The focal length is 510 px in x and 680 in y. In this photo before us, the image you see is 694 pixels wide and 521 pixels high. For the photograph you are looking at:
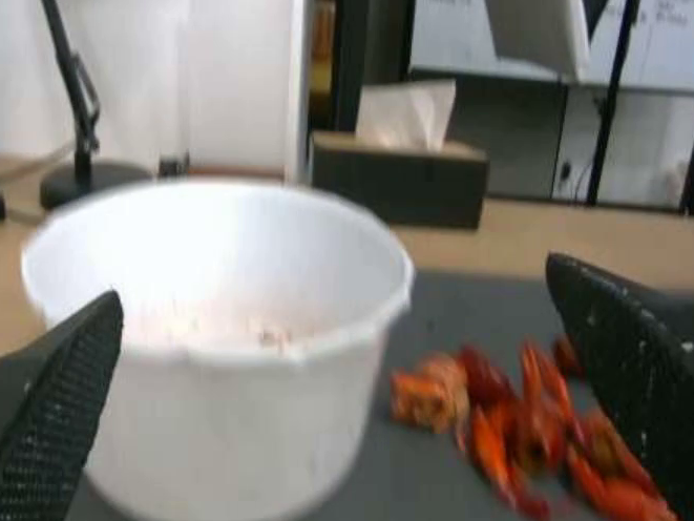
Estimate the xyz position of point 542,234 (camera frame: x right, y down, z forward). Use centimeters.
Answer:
(25.7, -2.6, 71.3)

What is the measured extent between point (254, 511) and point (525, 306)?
345 millimetres

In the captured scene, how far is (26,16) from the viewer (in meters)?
0.735

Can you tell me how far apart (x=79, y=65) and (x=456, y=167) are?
0.516 meters

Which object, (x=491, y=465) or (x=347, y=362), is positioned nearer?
(x=347, y=362)

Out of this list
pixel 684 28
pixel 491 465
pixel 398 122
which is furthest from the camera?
pixel 684 28

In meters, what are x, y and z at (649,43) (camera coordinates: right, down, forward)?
(1.465, -0.798, 2.637)

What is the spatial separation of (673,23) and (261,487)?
299.9 cm

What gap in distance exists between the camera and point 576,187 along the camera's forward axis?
10.044ft

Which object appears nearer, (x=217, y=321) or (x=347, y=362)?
(x=347, y=362)

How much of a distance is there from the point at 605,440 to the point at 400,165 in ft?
1.351

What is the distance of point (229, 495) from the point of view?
23.9cm

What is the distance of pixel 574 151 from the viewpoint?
3.001 meters

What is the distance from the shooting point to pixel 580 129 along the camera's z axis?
2.970 m

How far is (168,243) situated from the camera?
1.309ft

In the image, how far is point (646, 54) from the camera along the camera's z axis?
264.5 centimetres

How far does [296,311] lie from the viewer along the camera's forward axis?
398 millimetres

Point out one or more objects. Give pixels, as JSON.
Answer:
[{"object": "white container", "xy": [226, 357]}]
